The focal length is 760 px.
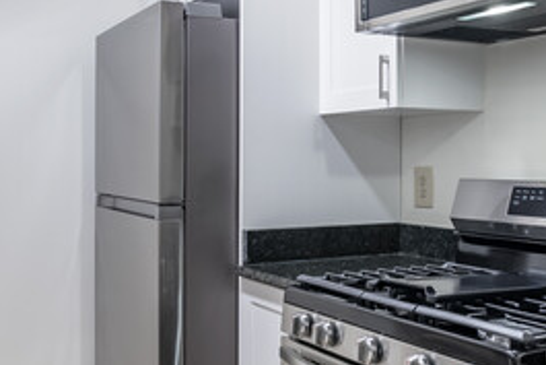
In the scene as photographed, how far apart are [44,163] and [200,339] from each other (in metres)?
1.06

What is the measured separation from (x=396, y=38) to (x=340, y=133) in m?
0.45

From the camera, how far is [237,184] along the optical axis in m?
2.41

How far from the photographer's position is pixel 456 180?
246 cm

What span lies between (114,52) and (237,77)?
0.56 m

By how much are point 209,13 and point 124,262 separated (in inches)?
35.1

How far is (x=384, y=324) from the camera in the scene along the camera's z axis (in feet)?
5.34

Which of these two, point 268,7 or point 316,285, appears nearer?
point 316,285

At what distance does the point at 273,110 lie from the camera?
95.8 inches

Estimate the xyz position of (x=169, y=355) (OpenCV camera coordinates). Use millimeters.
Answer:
(-322, 537, 2326)

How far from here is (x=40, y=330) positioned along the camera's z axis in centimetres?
293

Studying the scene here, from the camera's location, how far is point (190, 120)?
232 centimetres

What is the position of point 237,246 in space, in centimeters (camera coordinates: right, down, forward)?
(-12, 20, 242)

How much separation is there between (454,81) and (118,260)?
1279mm

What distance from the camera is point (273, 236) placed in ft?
7.98

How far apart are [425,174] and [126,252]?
1.04m

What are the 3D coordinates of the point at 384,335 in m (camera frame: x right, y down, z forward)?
(0.23, 0.33, 1.63)

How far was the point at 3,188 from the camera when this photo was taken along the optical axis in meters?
2.87

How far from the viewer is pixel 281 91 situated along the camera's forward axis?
2447mm
